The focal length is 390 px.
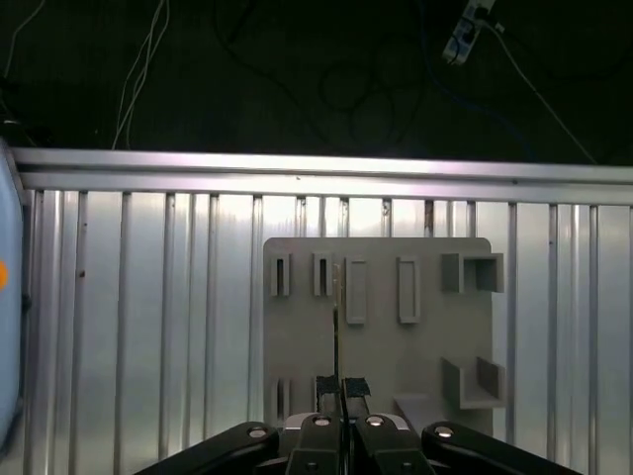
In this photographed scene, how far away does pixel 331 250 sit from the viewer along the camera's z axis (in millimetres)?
351

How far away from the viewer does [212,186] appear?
0.359 meters

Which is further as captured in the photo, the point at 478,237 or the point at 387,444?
the point at 478,237

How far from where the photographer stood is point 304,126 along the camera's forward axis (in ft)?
3.936

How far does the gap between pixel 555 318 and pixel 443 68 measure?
1068mm

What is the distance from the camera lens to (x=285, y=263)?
329 millimetres

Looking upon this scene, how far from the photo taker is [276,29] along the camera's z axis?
1.209 meters

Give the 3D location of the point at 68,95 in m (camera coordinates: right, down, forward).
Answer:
(-0.755, -0.453, 1.188)

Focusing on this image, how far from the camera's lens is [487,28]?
1230mm

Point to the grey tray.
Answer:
(429, 336)

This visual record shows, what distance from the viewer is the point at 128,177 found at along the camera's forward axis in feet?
1.169

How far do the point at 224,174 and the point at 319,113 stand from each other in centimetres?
91.2

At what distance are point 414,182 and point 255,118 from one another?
0.933 metres

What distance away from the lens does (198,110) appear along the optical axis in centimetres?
119.3

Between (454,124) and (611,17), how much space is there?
625 millimetres

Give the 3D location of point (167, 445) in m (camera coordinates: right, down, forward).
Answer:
(-0.133, 0.183, 0.351)

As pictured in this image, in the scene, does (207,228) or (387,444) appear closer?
(387,444)
